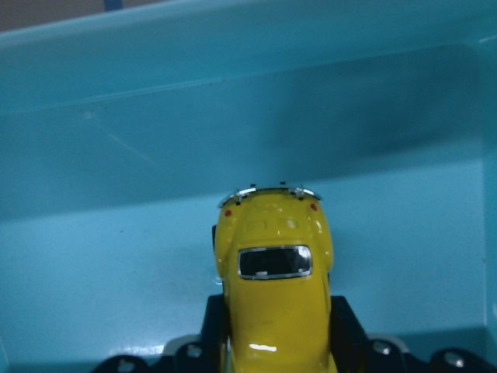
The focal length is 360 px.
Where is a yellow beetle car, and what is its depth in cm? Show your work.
Position in the image: (273, 248)
Edges: (223, 281), (328, 278)
Apparent size = √((328 - 223)² + (281 - 278)²) = 105 px
Physical size ≈ 4.0 cm
Depth = focal length × physical size / apparent size = 360 × 4.0 / 105 = 13.7 cm
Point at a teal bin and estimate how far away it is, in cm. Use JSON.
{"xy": [142, 112], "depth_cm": 19.7}
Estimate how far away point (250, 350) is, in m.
0.132
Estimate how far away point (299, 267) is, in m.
0.133
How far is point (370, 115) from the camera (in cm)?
18.9
